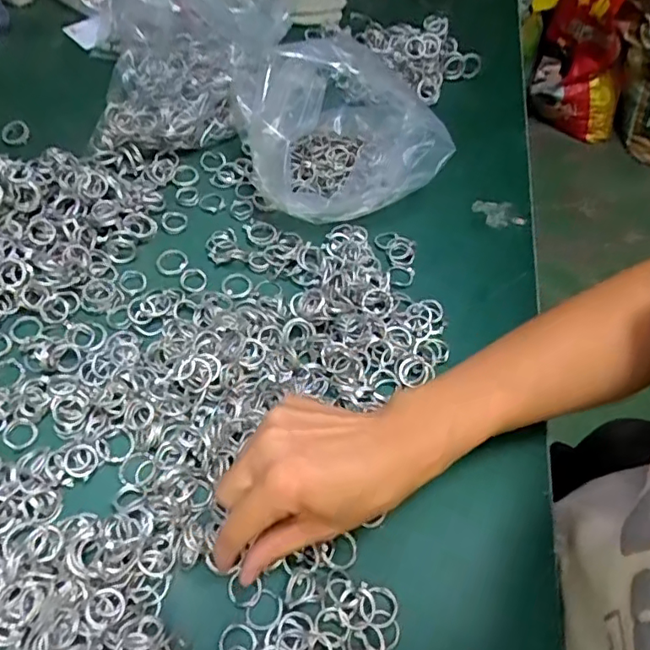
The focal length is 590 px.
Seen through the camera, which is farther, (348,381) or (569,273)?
(569,273)

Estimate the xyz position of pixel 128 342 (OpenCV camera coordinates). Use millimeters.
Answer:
(-138, 12, 410)

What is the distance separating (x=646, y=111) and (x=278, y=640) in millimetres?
1886

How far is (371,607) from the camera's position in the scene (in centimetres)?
32.8

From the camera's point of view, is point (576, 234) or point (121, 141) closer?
point (121, 141)

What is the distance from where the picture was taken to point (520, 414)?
34.2 cm

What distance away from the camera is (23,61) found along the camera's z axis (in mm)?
602

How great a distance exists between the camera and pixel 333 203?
0.484 metres

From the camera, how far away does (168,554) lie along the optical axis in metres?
0.334

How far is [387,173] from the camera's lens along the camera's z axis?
0.487 metres

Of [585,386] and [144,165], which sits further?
[144,165]

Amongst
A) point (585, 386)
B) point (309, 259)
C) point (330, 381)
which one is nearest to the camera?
point (585, 386)

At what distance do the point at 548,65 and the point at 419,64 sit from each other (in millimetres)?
1320

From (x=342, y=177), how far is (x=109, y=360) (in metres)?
0.238

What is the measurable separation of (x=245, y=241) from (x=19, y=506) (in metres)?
0.248

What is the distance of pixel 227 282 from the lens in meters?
0.453

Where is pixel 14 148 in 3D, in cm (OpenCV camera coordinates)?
(-28.0, -15.9, 52.8)

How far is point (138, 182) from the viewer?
499 millimetres

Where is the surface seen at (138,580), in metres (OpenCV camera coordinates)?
(-0.106, 0.144, 0.331)

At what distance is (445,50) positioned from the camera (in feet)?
2.072

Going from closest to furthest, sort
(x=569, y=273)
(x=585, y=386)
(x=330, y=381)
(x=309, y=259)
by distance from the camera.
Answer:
1. (x=585, y=386)
2. (x=330, y=381)
3. (x=309, y=259)
4. (x=569, y=273)

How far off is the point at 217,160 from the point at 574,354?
34.6 cm

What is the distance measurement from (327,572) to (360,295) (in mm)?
196
